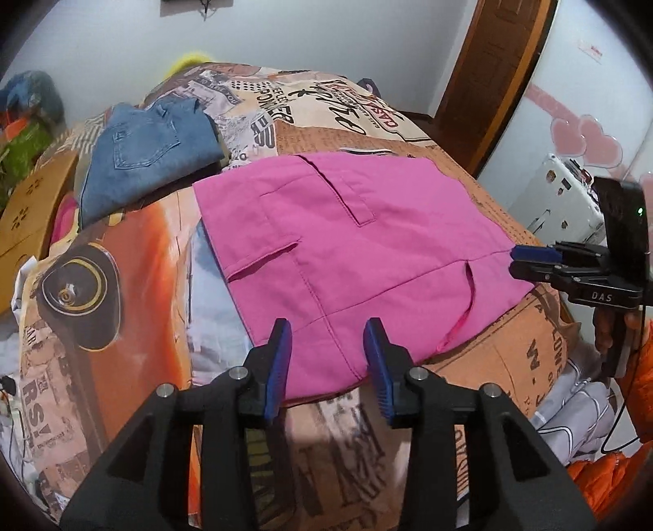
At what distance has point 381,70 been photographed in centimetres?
146.3

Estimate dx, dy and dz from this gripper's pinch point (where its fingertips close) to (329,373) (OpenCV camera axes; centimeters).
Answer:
(0.1, 1.7, -2.0)

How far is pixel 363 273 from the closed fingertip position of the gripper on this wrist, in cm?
3.6

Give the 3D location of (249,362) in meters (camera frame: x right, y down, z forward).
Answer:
(-0.028, 0.036, 0.084)

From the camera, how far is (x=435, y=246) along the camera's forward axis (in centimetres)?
15.6

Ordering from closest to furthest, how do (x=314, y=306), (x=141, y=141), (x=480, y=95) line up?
1. (x=314, y=306)
2. (x=141, y=141)
3. (x=480, y=95)

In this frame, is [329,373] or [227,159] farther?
[227,159]

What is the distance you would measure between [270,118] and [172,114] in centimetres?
17.5

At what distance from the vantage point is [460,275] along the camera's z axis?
0.473ft

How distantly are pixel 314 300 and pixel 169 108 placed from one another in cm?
44.2

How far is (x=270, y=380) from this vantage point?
2.98 inches

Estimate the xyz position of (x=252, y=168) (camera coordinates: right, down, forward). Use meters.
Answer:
(-0.060, -0.077, 0.184)

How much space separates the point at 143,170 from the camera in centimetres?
23.8

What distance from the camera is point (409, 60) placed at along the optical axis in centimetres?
143.7

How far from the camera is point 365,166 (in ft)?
0.768

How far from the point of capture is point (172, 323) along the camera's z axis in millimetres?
155

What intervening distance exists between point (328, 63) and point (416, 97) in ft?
3.143

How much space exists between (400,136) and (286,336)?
1.596 ft

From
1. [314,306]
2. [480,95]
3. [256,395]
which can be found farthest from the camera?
[480,95]

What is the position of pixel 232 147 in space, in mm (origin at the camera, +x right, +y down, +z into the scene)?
(-160, -194, 365)

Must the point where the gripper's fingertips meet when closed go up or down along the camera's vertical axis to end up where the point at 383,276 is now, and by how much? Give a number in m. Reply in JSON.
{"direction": "up", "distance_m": 0.028}

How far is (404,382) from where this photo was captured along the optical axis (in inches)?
2.86

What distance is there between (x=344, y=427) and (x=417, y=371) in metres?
0.054

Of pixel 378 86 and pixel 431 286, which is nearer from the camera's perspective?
pixel 431 286

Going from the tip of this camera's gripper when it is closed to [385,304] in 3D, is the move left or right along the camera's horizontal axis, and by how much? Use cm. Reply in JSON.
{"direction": "right", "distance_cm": 3.0}

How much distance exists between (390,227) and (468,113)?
2233 mm

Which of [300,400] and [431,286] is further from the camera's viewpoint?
[431,286]
